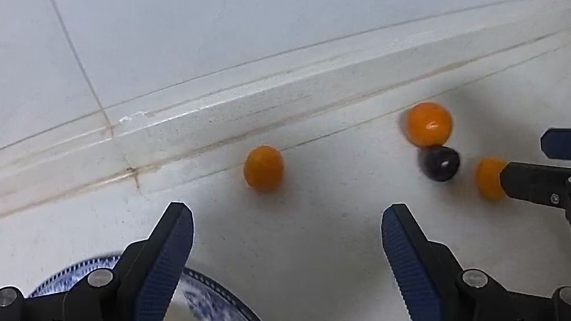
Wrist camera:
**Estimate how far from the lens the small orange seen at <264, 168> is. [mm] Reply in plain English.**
The small orange seen at <264, 168> is at a depth of 251 mm.

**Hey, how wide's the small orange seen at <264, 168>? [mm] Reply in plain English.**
The real-world width of the small orange seen at <264, 168> is close to 29 mm.

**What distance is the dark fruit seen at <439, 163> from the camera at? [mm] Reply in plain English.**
The distance between the camera and the dark fruit seen at <439, 163> comes out to 246 mm.

